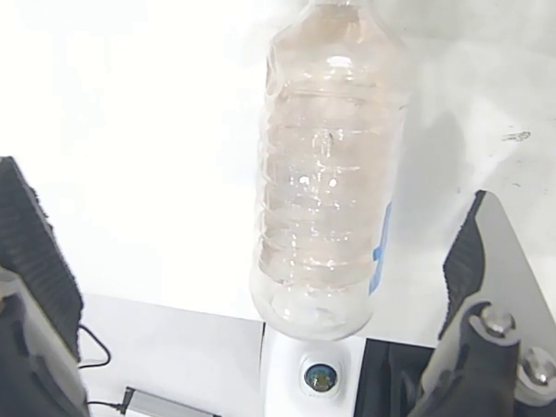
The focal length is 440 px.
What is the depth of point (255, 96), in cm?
22.9
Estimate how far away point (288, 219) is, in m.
0.19
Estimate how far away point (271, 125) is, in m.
0.19
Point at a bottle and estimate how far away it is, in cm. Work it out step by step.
Pixel: (336, 73)
Edges: (262, 125), (400, 138)
Size in the image = sqrt((400 - 262)**2 + (138 - 125)**2) = 139 px
True size ~ 5.9 cm
Distance from the camera = focal length * true size / size in the image = 440 * 5.9 / 139 = 18.7 cm
